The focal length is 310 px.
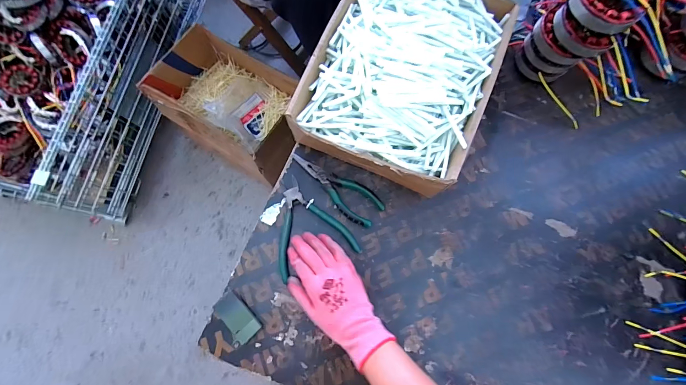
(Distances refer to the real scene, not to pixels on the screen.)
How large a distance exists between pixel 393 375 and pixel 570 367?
0.922ft

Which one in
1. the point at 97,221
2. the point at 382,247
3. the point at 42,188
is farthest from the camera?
the point at 97,221

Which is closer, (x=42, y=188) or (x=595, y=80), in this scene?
(x=595, y=80)

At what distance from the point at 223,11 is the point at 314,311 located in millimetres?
1213

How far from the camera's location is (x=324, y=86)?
0.423 meters

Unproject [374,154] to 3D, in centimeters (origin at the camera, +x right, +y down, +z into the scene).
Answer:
(4.2, -5.1, 41.2)

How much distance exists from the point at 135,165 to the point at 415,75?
0.904 meters

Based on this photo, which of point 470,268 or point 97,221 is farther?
point 97,221

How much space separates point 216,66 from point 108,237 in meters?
0.663

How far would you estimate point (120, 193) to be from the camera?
2.986 feet

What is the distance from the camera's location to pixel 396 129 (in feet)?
1.326

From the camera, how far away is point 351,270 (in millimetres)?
418

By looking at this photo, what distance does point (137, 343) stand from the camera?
3.123 ft

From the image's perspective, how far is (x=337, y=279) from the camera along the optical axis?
0.398m

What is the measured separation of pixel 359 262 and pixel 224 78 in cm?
74.4

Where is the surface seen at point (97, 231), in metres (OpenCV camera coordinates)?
(-0.812, 0.128, 1.016)

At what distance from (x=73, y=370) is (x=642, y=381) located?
135.2cm

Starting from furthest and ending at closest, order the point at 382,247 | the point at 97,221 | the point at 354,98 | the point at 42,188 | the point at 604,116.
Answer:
1. the point at 97,221
2. the point at 42,188
3. the point at 604,116
4. the point at 382,247
5. the point at 354,98

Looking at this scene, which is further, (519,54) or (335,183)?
(519,54)

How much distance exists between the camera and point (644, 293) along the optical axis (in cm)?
44.9

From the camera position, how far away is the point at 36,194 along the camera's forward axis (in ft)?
2.245

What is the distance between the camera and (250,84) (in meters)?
0.921

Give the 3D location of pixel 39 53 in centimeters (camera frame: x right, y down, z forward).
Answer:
(-74.9, -34.4, 75.9)
